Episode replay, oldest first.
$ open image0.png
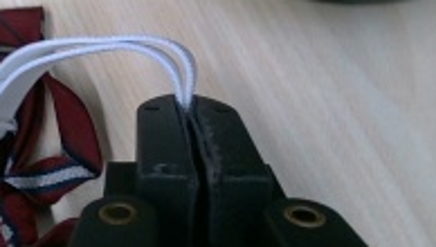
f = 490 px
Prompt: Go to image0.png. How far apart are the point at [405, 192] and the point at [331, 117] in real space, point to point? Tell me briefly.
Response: Best guess: 0.034 meters.

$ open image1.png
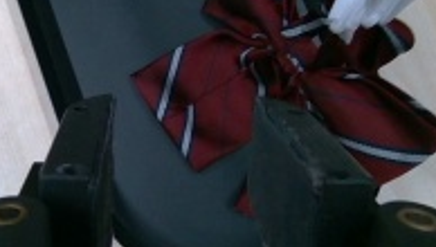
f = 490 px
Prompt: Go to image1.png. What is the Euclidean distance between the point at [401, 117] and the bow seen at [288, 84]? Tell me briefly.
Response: It comes to 0.053 meters.

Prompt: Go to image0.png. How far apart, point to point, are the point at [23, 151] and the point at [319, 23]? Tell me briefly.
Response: 0.104 meters

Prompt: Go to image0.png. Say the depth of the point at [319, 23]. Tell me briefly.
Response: Roughly 0.165 meters from the viewpoint.

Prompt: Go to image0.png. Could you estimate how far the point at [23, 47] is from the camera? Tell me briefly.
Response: Approximately 0.132 meters.

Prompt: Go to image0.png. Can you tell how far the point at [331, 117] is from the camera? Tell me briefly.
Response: 0.165 meters.

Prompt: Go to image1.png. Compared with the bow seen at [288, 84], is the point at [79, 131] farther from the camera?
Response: no

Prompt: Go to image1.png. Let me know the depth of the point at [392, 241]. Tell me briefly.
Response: That's 0.070 meters.

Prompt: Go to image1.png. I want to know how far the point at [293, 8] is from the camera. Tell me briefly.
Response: 0.229 meters from the camera.

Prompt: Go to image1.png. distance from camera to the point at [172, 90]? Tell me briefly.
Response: I'd estimate 0.257 meters.

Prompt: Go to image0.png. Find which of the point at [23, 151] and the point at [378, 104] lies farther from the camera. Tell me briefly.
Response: The farther one is the point at [378, 104].

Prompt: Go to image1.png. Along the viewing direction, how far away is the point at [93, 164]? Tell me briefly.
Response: Its depth is about 0.076 meters.

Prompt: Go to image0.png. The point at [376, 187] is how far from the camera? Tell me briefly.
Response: Roughly 0.168 meters.

